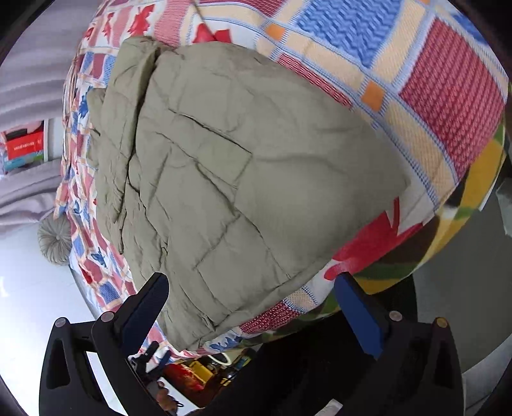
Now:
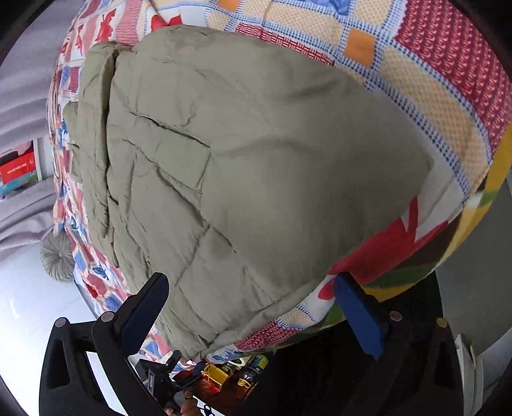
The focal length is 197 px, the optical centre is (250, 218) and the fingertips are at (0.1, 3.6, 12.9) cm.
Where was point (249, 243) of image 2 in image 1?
[275, 230]
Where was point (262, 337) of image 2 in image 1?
[268, 318]
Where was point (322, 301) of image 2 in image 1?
[327, 282]
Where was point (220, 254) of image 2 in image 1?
[247, 238]
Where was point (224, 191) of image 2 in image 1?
[259, 189]
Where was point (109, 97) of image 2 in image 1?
[146, 92]
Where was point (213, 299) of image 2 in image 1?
[233, 279]
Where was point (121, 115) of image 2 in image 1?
[158, 110]
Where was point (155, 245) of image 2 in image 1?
[179, 232]
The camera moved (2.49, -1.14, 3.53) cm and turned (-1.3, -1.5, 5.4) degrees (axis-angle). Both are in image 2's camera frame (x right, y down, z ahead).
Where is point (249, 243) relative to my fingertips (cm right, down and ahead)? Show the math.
Match in image 1: (275, 230)
Lens distortion: small
Corrected for the turn = (275, 230) rotated by (1.3, 1.5, -5.4) degrees = (281, 223)
Disparity in x = 281 - 249 = 32 px
Pixels from centre = 281 - 250 = 31 px
Depth = (focal length * move right - pixels from centre * move ahead) / disparity = (197 * 2.49 - 31 * 3.53) / 32 = (490.53 - 109.43) / 32 = 381.1 / 32 = 11.9 cm
Right of the camera = (x - centre x) * depth / focal length = (249 - 250) * 11.9 / 197 = -0.1 cm
Down from the camera = (y - centre y) * depth / focal length = (243 - 218) * 11.9 / 197 = 1.5 cm
From the fingertips = (right, down, depth) - fingertips = (-0.1, 1.5, 11.9) - (0.1, 3.6, 12.9) = (-0.2, -2.1, -1.0) cm
Between the fingers? no
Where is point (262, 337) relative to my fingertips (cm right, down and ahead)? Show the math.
Match in image 1: (268, 318)
Lens distortion: too large to triangulate
Estimated depth: about 17.3 cm
Right of the camera: about 1.1 cm
Down from the camera: about 12.1 cm
From the fingertips = (right, down, depth) - fingertips = (1.1, 12.1, 17.3) - (0.1, 3.6, 12.9) = (1.0, 8.5, 4.4) cm
Between the fingers? no
